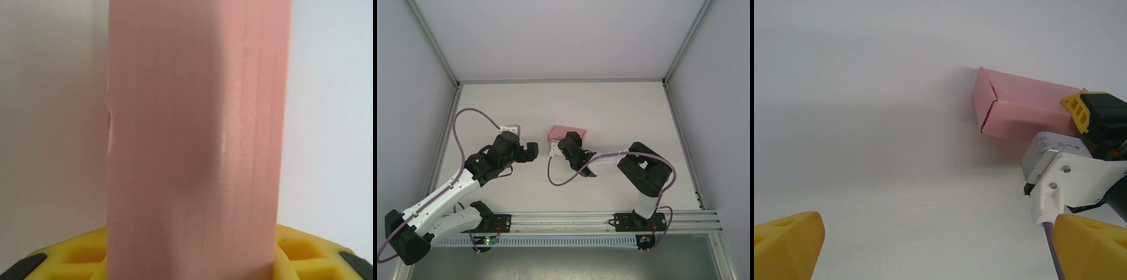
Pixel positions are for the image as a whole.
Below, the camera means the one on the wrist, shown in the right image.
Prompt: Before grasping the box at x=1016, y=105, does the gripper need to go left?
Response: No

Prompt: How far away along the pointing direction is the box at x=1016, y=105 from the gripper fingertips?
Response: It's 15.5 cm.

